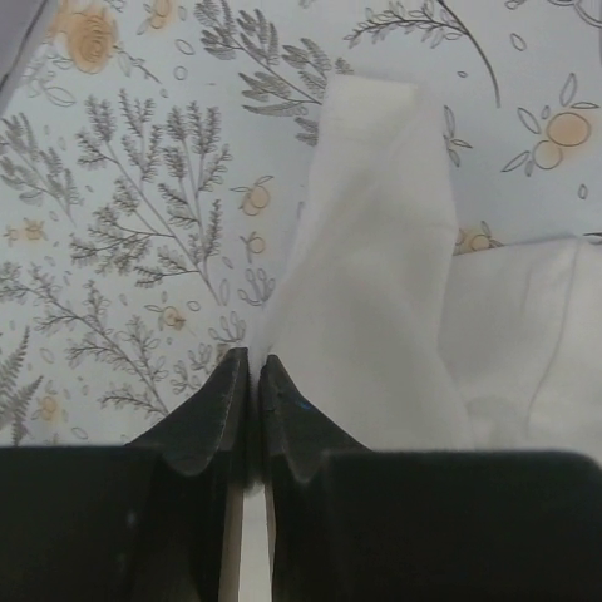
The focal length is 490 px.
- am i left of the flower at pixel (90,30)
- Nope
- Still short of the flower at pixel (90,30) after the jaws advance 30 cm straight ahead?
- Nope
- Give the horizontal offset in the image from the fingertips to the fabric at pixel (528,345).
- Should be 9.1 cm to the right.
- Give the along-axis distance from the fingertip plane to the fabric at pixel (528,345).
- 1.3 cm from the fingertips.
